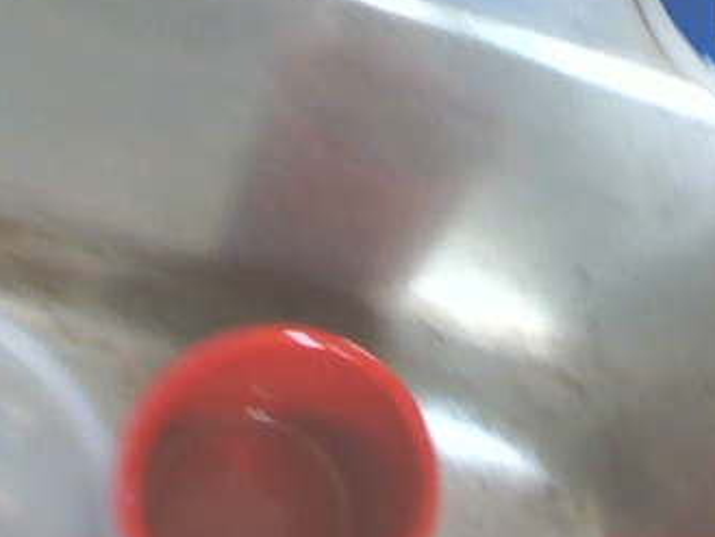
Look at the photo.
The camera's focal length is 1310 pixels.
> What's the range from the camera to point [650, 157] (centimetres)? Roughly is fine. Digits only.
31
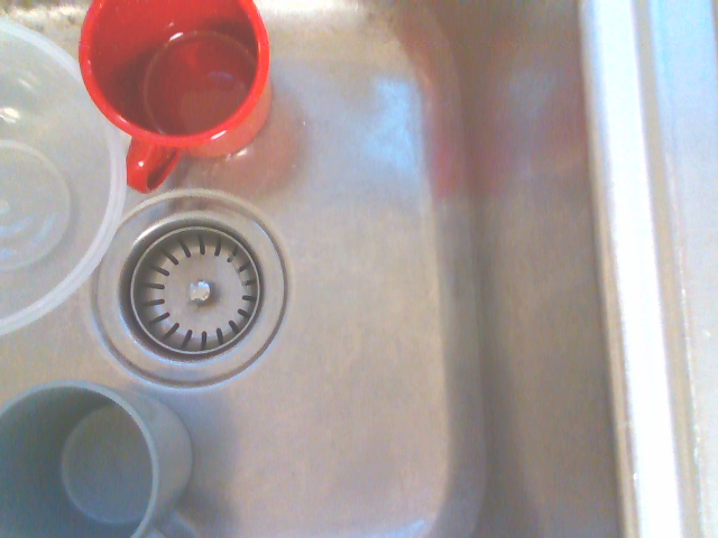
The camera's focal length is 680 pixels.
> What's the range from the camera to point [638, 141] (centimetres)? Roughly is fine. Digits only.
21
